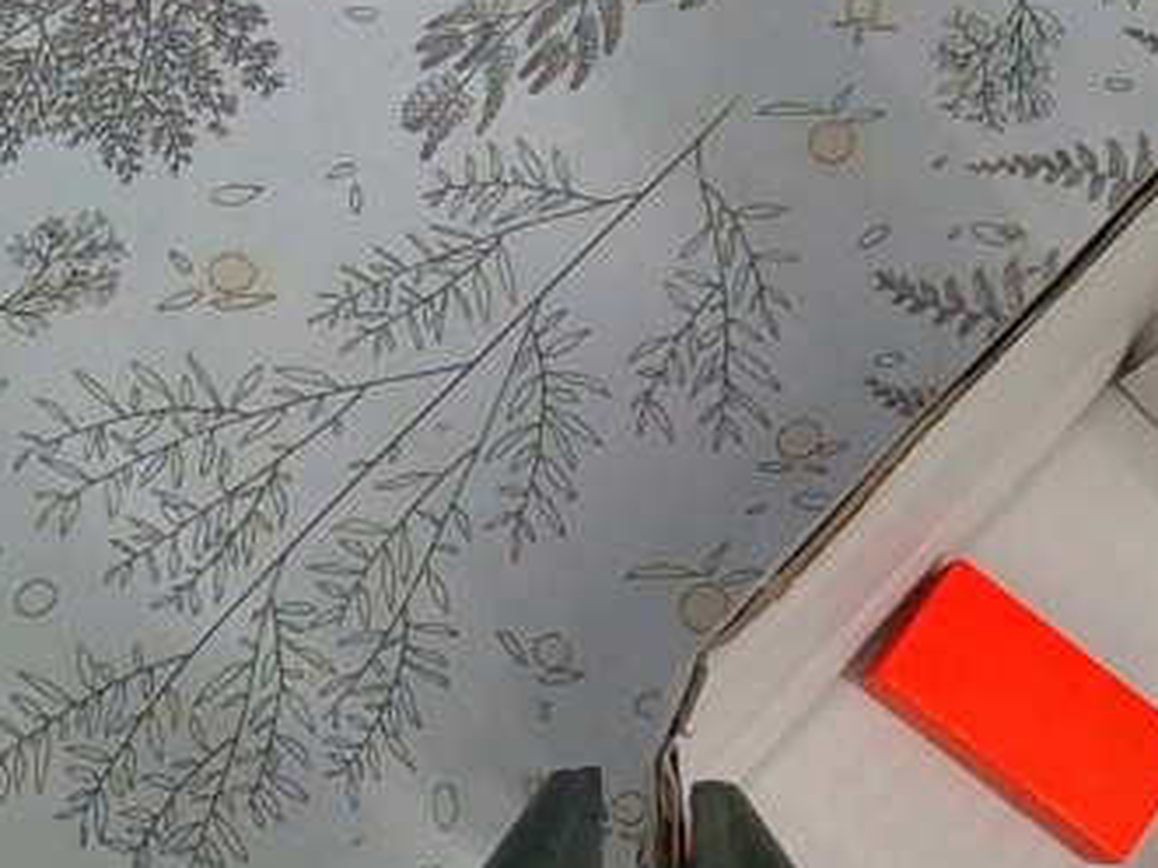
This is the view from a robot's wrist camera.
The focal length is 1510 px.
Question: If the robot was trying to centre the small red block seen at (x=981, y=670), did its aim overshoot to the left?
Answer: yes

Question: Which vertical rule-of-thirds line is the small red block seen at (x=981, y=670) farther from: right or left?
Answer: left

